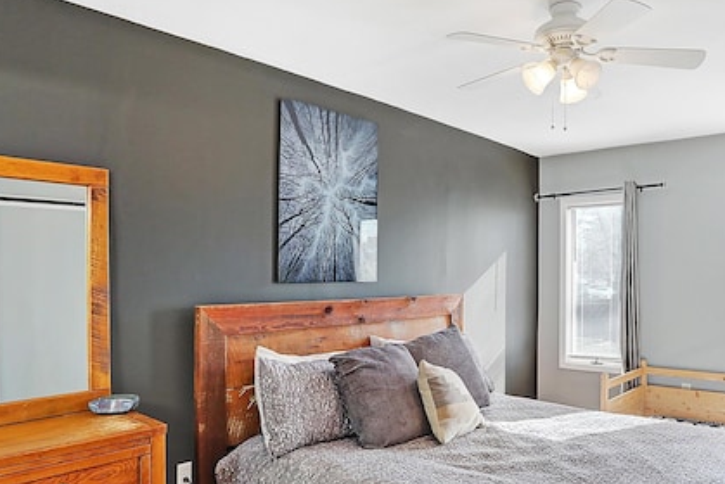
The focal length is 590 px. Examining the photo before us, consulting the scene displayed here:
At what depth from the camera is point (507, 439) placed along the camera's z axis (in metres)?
2.61

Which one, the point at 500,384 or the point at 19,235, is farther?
the point at 500,384

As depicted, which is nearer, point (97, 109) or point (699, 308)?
point (97, 109)

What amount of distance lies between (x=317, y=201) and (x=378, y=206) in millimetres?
525

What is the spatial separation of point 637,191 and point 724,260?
0.88m

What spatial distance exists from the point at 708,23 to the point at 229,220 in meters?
2.38

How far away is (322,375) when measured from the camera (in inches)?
111

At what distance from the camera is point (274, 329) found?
3.09 meters

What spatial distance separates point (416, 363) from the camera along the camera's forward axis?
119 inches

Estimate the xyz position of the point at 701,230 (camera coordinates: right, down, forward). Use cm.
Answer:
(266, -9, 441)

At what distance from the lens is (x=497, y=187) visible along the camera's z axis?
4917 millimetres

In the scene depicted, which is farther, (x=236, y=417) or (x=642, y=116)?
(x=642, y=116)

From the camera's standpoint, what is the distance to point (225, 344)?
2907 millimetres

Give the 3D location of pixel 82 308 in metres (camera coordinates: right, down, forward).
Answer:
(-1.14, 0.28, 2.59)

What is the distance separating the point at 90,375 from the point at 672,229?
418 cm

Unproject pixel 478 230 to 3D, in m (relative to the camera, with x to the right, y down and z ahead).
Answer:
(0.93, -0.09, 4.69)

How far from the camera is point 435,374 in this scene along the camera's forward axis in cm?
283

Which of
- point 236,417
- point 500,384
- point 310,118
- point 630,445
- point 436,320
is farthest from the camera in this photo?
point 500,384

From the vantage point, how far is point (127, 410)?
2.50m

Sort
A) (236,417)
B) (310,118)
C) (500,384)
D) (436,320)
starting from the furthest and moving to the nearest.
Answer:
1. (500,384)
2. (436,320)
3. (310,118)
4. (236,417)

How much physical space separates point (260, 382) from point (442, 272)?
197 cm

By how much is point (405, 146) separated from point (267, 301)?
1.53 metres

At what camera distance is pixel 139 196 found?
280cm
